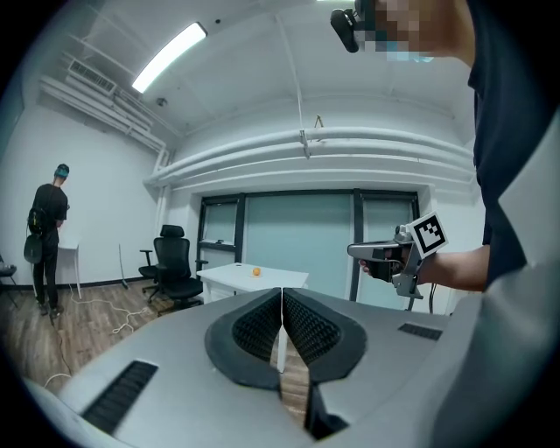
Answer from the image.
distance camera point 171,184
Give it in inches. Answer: Depth: 85.6 in.
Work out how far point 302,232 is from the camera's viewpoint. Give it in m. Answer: Somewhere near 1.839 m.
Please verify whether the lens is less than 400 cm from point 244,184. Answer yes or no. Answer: yes
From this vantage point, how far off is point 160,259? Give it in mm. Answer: 1305 mm, roughly.
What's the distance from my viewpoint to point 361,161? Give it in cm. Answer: I'd estimate 131.0 cm.
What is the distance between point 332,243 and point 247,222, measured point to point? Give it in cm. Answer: Straight line: 134.6 cm.
